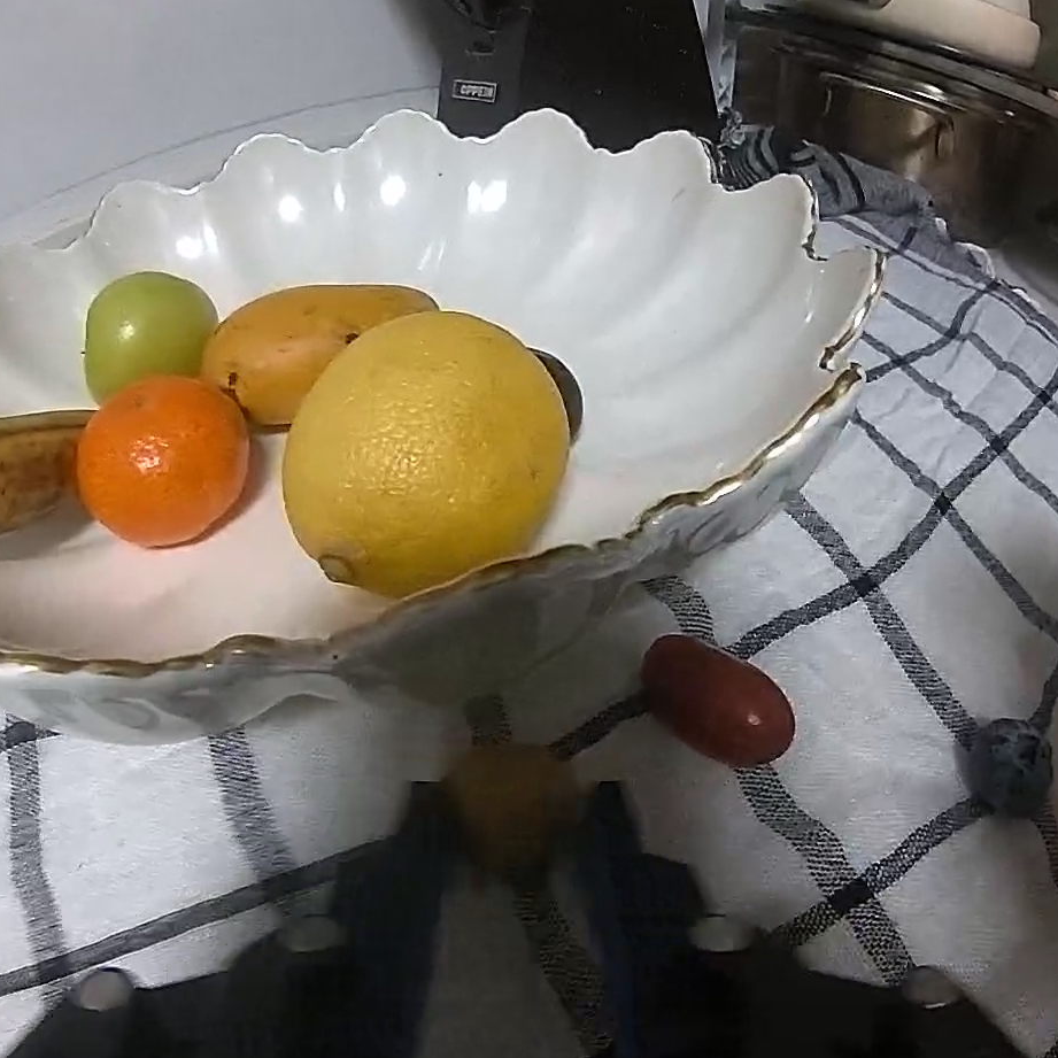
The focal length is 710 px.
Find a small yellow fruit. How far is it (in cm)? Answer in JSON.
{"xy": [429, 441], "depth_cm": 12.0}
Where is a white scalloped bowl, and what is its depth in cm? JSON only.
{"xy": [696, 322], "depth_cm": 19.8}
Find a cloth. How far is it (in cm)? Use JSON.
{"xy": [895, 586], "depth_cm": 16.4}
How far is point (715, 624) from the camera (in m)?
0.157
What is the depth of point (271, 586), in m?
0.159
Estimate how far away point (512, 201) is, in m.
0.245
